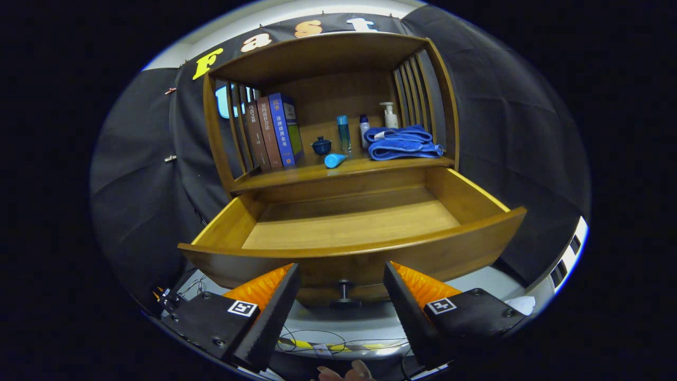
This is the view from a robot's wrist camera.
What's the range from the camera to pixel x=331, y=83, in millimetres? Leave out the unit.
518
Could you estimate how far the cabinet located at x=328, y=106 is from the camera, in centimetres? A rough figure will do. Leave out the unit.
56
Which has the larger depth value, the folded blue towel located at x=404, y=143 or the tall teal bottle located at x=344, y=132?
tall teal bottle
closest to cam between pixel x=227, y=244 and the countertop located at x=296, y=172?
pixel x=227, y=244
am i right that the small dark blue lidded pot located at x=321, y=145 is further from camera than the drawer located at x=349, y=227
Yes.
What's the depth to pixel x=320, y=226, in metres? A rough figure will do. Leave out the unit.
0.37
